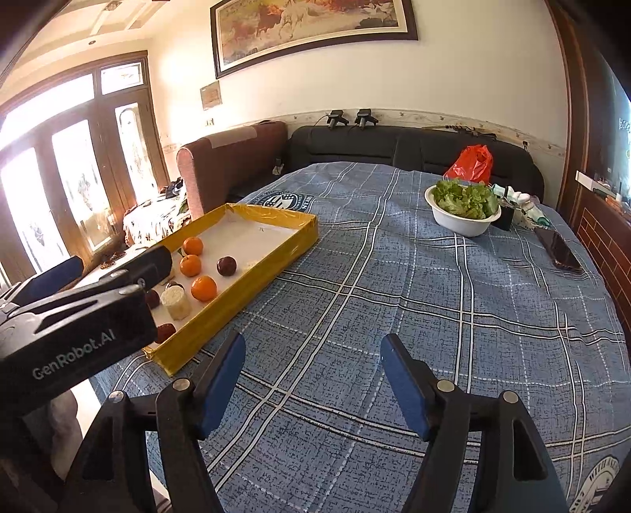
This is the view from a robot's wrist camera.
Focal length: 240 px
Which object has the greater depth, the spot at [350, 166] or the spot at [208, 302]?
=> The spot at [350, 166].
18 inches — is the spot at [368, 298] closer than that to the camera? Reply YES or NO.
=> YES.
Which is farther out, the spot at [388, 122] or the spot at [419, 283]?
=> The spot at [388, 122].
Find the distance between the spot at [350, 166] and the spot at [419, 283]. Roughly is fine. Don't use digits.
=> Twenty-three inches.
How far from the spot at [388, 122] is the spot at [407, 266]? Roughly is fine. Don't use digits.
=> Sixty-four inches.
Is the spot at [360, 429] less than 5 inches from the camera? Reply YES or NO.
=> NO.
